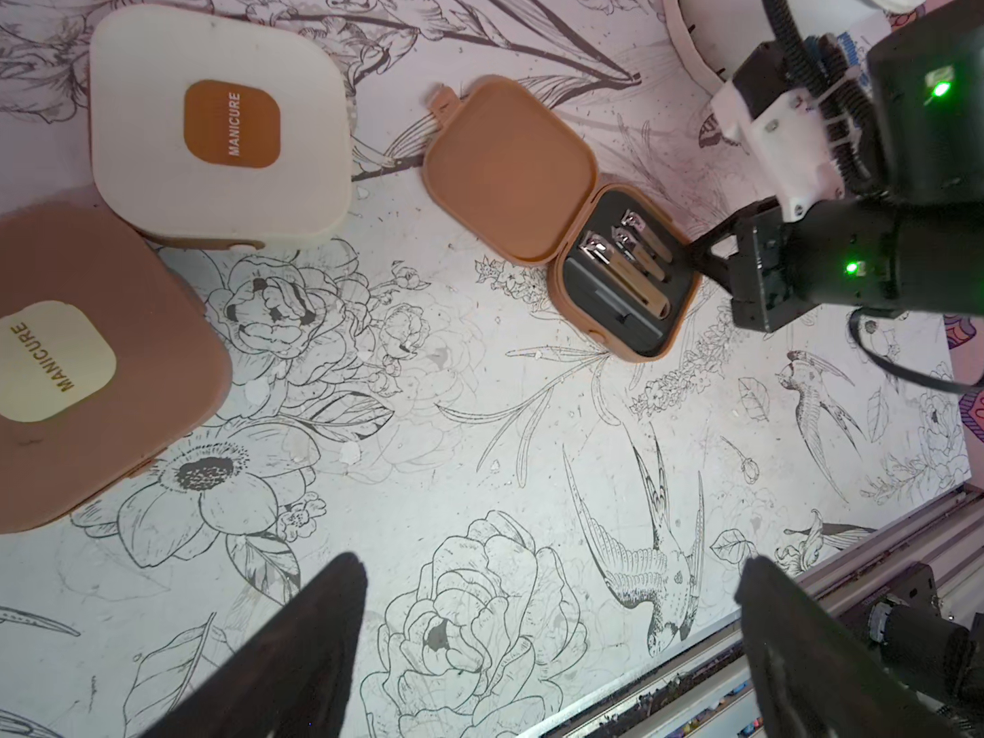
[request] For a straight-on approach to the shut tan case located at column 68, row 262, what lateral and vertical repositioning does the gripper need first? A rough figure will do. Answer in a sentence.
[reply] That's 8 in left and 1 in up.
[request] Along the gripper's forward direction, how far do the fingertips have left to the shut tan case located at column 68, row 262? A rough figure will do. Tell me briefly.
[reply] Estimated 5 in.
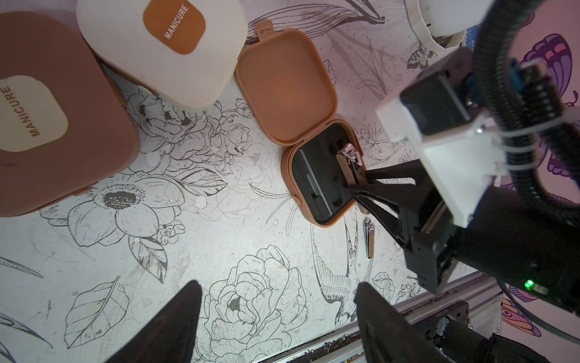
[request] For a straight-on approach to the closed brown case located at column 56, row 112, what lateral and vertical repositioning does the gripper need first? A rough figure will do. Answer in a sentence.
[reply] That's 6 in left and 2 in up.
[request] Along the gripper's forward direction, how far do the fingertips have left to the closed cream case located at column 163, row 47? A rough figure will do. Tell me briefly.
[reply] Estimated 5 in.
